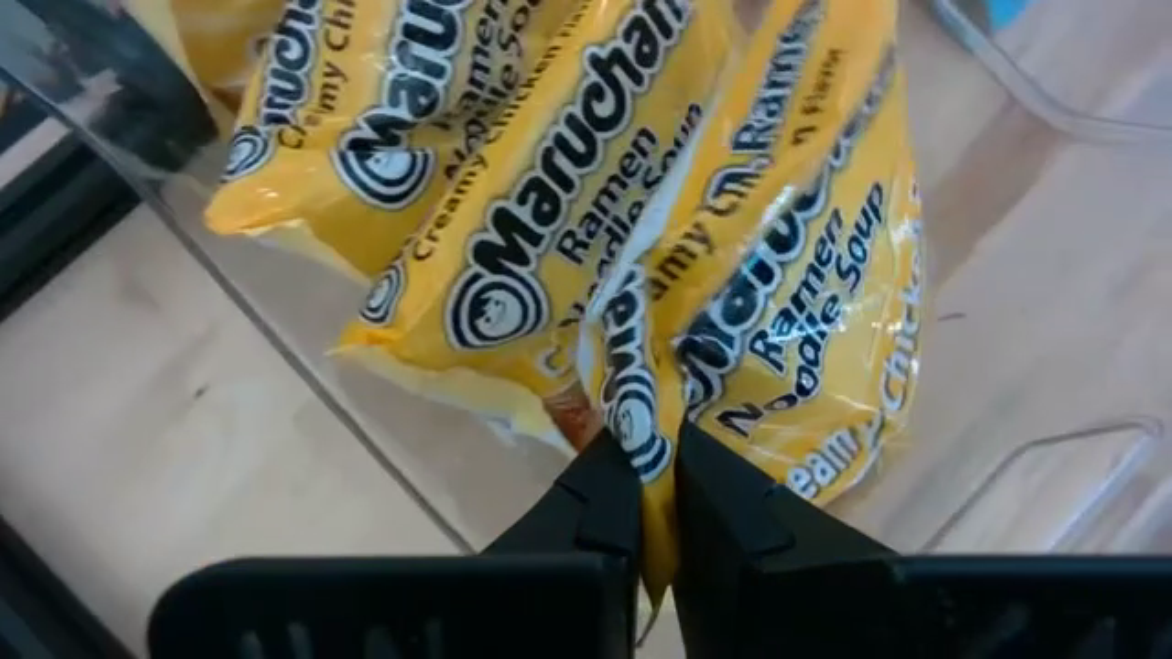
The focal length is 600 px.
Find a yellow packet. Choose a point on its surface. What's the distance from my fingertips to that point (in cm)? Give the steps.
Where the fingertips would meet: pixel (646, 439), depth ≈ 11.0 cm
Yellow packet: pixel (389, 75), depth ≈ 12.8 cm
Ahead = object depth − fingertip depth = 12.8 − 11.0 = 1.8 cm
Right of the fingertips ≈ -5.4 cm
Down from the fingertips ≈ -7.5 cm
Total distance = √(ahead² + right² + down²) = √(1.8² + (-5.4)² + (-7.5)²) = 9.4 cm
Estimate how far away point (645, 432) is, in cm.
8.5
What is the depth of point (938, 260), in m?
0.221
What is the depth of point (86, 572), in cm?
19.4
